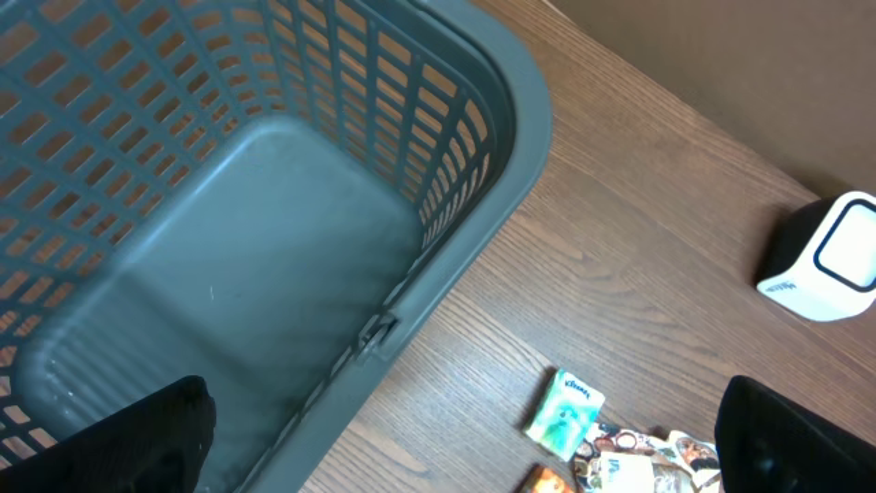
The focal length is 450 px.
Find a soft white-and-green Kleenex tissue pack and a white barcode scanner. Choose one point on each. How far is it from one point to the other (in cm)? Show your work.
Soft white-and-green Kleenex tissue pack: at (572, 401), depth ≈ 44.8 cm
White barcode scanner: at (816, 278), depth ≈ 46.1 cm
Difference in the image plane ≈ 28.8 cm
Depth difference = 46.1 − 44.8 = 1.3 cm
Straight-line distance = √(difference in the image plane² + depth difference²) = √(28.8² + 1.3²) = 28.8 cm
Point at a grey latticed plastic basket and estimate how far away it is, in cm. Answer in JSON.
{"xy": [275, 152], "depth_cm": 46.7}
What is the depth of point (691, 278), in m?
0.516
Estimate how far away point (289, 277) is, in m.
0.443
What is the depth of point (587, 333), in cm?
48.9
